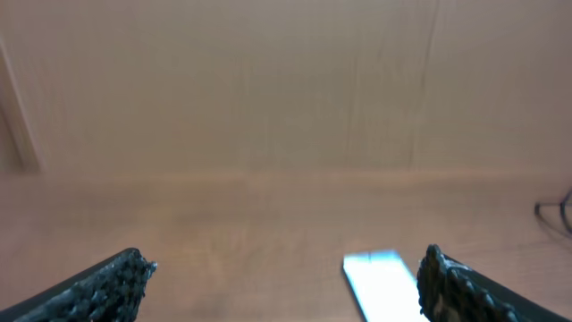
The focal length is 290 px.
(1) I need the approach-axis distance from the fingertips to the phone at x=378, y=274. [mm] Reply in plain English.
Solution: Along where the gripper points, the separation between its tips and the phone at x=378, y=274 is 174 mm.
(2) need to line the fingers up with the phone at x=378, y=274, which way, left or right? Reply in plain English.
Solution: To grasp the phone at x=378, y=274, the jaws have to slide right.
